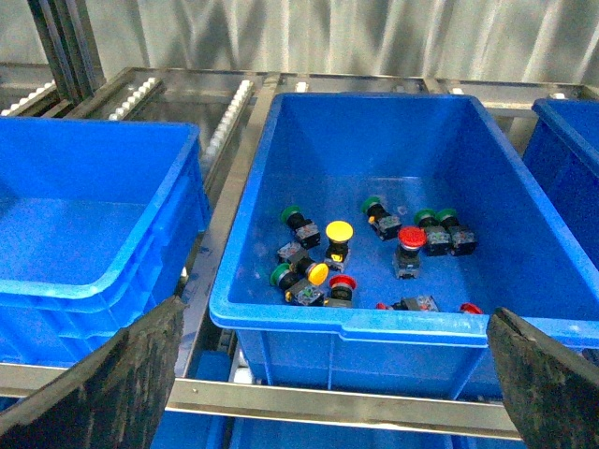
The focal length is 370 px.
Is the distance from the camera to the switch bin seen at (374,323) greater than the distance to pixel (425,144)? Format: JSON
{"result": false}
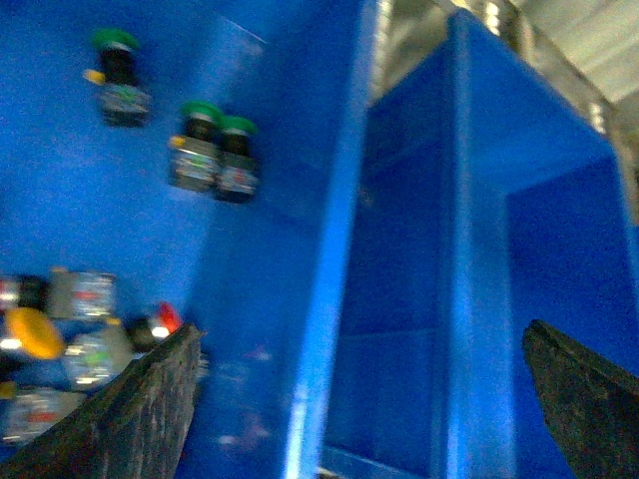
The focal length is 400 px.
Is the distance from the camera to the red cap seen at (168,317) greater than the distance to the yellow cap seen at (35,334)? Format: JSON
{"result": true}
